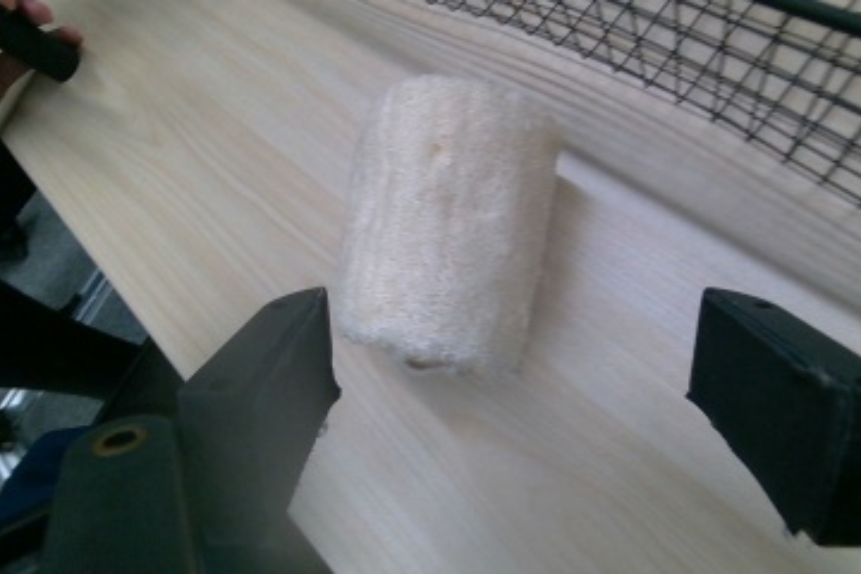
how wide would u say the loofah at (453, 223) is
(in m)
0.060 meters.
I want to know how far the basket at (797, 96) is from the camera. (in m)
0.168 meters.
